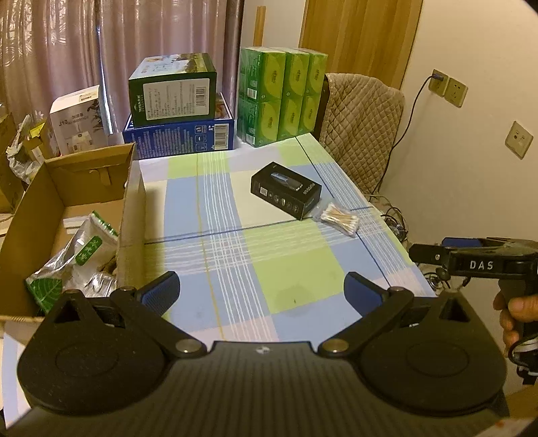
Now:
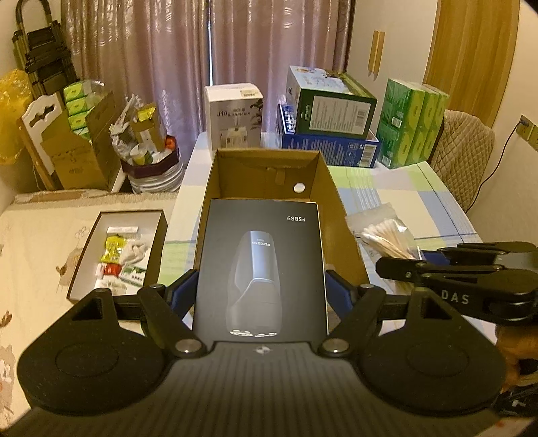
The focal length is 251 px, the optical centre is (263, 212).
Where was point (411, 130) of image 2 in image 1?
[273, 99]
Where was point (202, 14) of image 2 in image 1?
[91, 20]
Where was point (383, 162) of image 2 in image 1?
[247, 141]
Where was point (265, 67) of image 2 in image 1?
hidden
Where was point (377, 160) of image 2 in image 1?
[241, 140]
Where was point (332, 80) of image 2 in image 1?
[177, 62]
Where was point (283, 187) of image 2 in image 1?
[111, 187]
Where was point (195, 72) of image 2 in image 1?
[89, 79]
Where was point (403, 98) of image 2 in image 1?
[254, 65]
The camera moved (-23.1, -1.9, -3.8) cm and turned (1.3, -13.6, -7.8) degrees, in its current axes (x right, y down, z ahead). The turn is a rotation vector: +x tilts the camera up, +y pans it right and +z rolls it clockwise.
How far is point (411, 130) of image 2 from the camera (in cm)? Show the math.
Match in image 1: (273, 99)
Lens distortion: too large to triangulate
Depth by eye ~ 62.2 cm
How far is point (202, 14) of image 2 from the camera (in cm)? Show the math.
Match in image 1: (91, 20)
Lens distortion: too large to triangulate
Depth by eye ~ 106.3 cm
